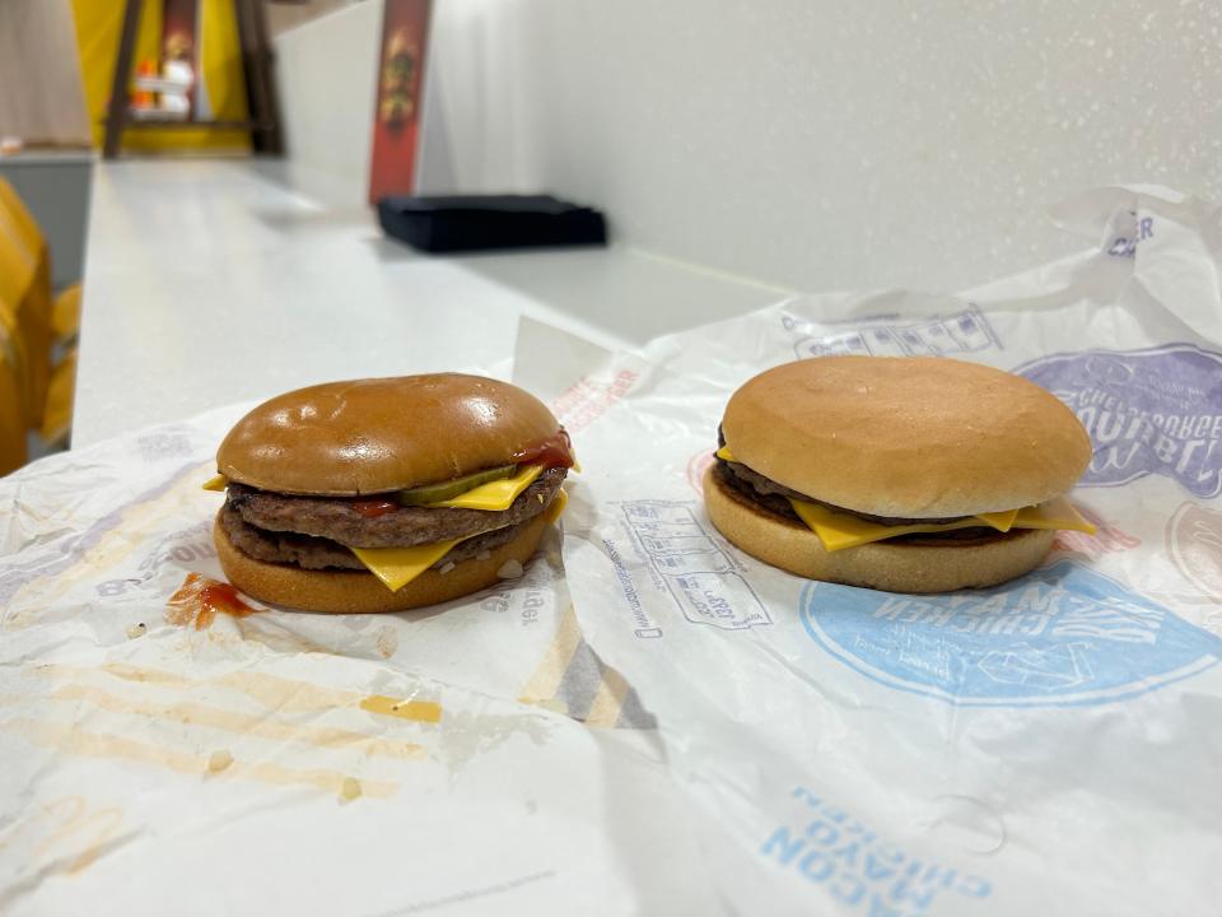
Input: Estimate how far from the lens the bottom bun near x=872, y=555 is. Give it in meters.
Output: 0.303 m
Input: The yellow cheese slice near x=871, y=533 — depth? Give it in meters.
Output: 0.302 m
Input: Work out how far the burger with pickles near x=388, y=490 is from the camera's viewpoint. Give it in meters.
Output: 0.299 m
